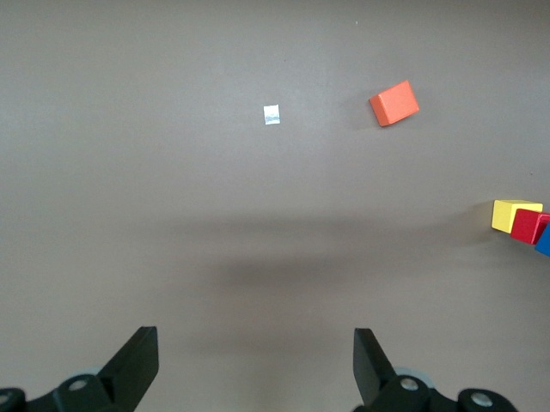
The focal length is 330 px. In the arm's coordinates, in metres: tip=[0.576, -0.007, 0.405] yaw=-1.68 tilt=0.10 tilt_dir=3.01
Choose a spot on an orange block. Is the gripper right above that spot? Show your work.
Orange block: pixel (396, 103)
Where the gripper would land: (272, 200)
Error right in the image ≈ 0.192 m
Error up in the image ≈ 0.151 m
Image right, in the arm's axes = (cos(yaw), sin(yaw)) = (cos(-1.68), sin(-1.68)) = (-0.109, -0.994)
Image up, in the arm's axes = (-sin(yaw), cos(yaw)) = (0.994, -0.109)
Move = error right * image right + error up * image up = 0.192 * (-0.109, -0.994) + 0.151 * (0.994, -0.109) = (0.129, -0.207) m
New position = tip + move = (0.576, -0.007) + (0.129, -0.207) = (0.705, -0.214) m
Length of the move = sqrt(0.129^2 + (-0.207)^2) = 0.244 m
Lined up (within 0.02 m)? 0.244 >= 0.02, so no
